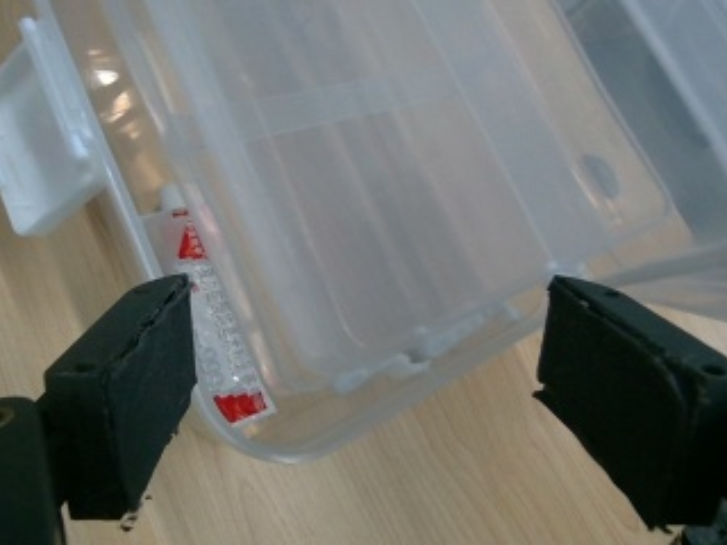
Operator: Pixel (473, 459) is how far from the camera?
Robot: 0.307 m.
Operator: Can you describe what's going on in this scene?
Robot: A clear plastic container sits on a light wood-grain surface, with a white and red packet or tube inside near its edge. Two dark gripper fingers reach in from the left and right sides of the view.
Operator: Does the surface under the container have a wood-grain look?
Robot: Yes, it has a light wood-grain look.
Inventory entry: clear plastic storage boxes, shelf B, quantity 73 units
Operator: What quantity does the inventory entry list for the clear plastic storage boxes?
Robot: 73 units
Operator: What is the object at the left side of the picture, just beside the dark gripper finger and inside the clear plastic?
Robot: A white packet or tube with red markings
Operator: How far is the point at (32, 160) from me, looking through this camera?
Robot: 0.194 m.
